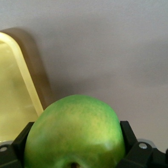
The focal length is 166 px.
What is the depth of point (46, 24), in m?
0.279
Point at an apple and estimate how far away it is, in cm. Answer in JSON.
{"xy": [75, 131], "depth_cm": 10.6}
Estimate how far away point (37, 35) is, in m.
0.286
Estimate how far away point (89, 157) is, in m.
0.102
